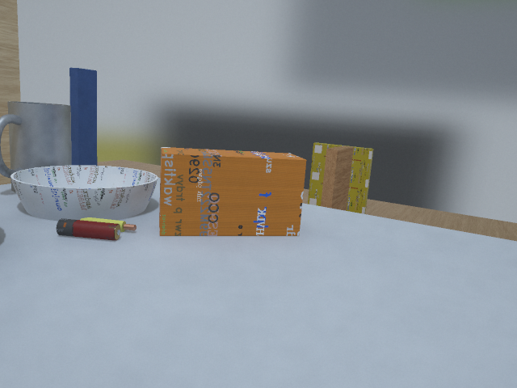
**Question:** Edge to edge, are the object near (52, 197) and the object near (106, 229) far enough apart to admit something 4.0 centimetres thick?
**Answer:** no

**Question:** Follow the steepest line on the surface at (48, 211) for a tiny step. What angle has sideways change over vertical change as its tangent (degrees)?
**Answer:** 23 degrees

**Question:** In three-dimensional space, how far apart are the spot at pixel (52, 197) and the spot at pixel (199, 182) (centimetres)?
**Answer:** 13.7 centimetres

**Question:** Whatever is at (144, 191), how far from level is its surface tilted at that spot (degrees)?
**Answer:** 75 degrees

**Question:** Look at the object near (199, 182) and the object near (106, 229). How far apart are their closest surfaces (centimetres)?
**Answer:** 3.3 centimetres

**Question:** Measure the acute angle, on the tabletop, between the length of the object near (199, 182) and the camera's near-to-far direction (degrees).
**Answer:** 76 degrees

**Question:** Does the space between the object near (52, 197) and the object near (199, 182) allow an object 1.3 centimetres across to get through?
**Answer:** yes

